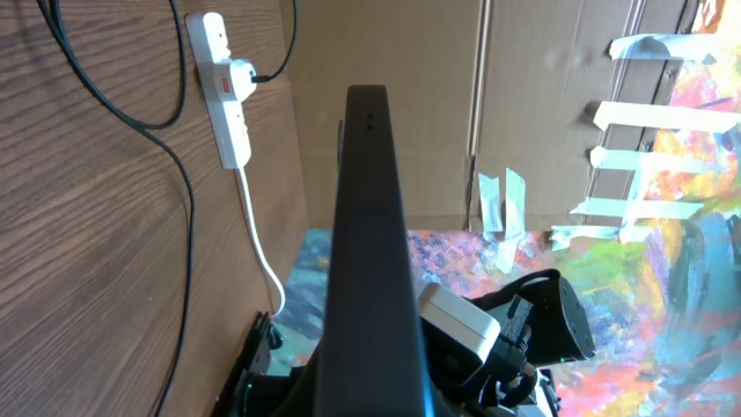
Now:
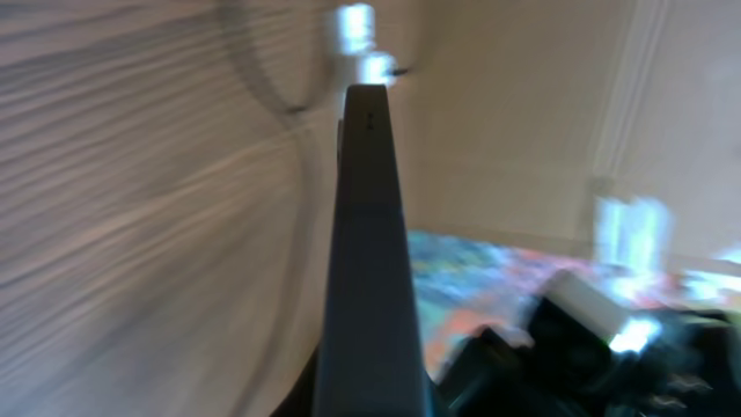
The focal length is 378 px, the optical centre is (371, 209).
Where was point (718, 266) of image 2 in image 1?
[573, 219]
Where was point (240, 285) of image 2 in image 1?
[124, 314]
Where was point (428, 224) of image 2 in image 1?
[330, 220]
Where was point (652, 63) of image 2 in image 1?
[498, 53]
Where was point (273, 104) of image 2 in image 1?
[135, 121]
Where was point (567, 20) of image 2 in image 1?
[426, 18]
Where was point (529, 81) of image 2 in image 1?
[401, 75]
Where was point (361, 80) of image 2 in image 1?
[231, 88]
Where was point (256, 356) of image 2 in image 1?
[156, 383]
